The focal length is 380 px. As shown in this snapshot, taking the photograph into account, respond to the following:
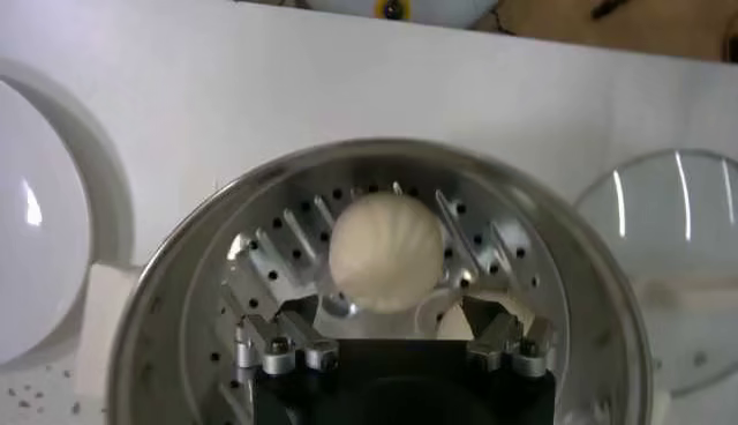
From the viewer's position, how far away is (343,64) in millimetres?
384

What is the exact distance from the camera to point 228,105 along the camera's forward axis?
384mm

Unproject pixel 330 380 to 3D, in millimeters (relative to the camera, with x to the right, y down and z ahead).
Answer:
(-16, 62, 141)

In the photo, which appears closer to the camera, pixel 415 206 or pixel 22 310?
pixel 415 206

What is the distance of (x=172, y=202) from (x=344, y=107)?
0.676 feet

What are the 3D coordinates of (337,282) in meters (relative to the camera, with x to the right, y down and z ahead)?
(-0.023, 0.043, 0.239)

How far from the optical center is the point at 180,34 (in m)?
0.372

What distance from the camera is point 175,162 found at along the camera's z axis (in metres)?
0.390

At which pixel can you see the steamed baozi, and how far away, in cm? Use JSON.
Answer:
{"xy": [386, 251], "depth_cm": 22.0}

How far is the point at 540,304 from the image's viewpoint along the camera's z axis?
10.74 inches

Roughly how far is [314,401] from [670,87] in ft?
1.572

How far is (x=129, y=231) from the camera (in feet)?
1.305

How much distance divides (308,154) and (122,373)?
0.492 ft

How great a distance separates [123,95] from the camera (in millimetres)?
378

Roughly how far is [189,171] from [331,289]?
223 millimetres

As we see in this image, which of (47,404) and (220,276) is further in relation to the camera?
(47,404)

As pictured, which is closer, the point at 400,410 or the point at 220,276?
the point at 400,410

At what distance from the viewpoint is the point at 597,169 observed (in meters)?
0.411
